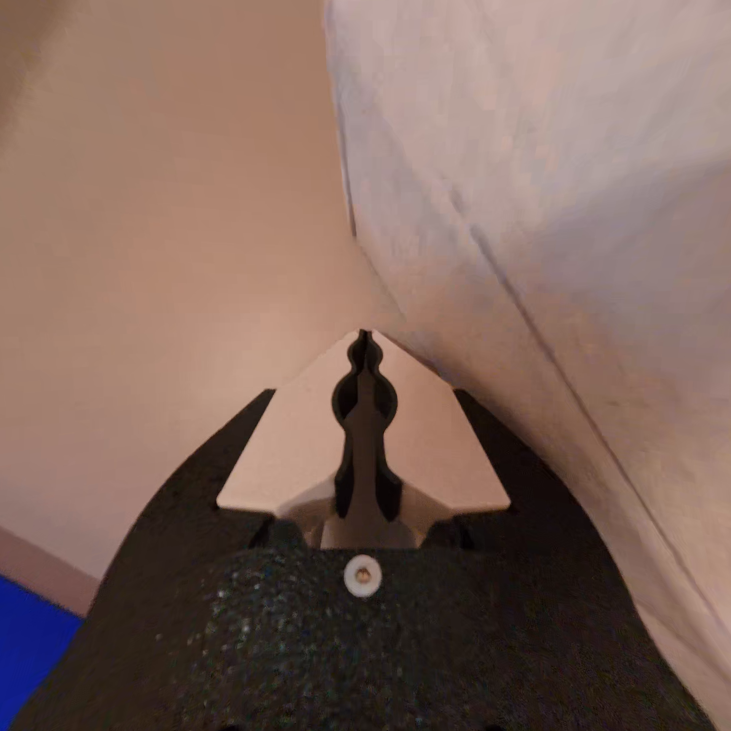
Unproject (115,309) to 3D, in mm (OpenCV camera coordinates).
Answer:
(-126, -28, 155)

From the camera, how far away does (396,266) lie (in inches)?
4.58

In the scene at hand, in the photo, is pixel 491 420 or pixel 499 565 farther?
pixel 491 420

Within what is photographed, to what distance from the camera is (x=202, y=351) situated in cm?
15.5

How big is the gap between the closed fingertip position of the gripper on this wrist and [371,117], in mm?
92

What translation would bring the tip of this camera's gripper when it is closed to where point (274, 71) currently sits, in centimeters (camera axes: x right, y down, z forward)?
(-4.6, -13.4, 0.1)

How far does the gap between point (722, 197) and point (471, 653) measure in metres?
0.06

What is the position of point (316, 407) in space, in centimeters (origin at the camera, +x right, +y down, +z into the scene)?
(-1.4, 1.2, 9.0)

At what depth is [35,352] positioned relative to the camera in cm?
15.4

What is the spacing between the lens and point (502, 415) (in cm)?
10.0

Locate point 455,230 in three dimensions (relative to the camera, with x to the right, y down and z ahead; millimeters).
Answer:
(20, -30, 68)

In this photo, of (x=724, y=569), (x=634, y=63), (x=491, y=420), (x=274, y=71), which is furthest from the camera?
(x=274, y=71)

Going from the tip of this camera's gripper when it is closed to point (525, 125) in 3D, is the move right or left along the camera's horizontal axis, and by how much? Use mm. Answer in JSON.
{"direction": "right", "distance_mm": 23}

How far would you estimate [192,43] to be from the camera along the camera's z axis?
153 millimetres

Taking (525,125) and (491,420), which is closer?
(525,125)

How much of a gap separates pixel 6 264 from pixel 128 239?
0.203ft

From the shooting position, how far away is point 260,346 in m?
0.16

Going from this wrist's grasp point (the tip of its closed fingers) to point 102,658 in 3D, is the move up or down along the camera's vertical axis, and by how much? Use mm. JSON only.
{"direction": "down", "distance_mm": 57}

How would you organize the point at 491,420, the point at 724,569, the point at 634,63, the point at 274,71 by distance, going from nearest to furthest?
the point at 634,63 < the point at 724,569 < the point at 491,420 < the point at 274,71

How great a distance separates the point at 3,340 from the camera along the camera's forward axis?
15.4 centimetres

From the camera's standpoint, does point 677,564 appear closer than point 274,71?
Yes

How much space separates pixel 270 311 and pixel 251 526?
0.12 meters

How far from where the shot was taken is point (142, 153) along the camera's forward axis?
154mm

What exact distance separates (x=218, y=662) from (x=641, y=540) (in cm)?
8.4

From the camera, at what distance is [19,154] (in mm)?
154

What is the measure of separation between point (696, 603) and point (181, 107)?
0.26 metres

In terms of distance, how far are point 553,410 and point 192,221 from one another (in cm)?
17.7
